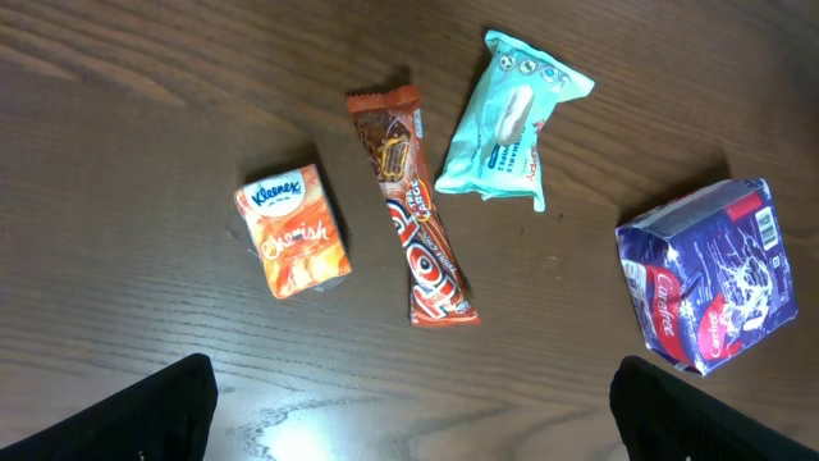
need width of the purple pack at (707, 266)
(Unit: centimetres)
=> 12.7
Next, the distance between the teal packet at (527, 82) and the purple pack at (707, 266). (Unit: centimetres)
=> 19.9
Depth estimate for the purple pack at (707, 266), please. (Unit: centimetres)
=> 31.6
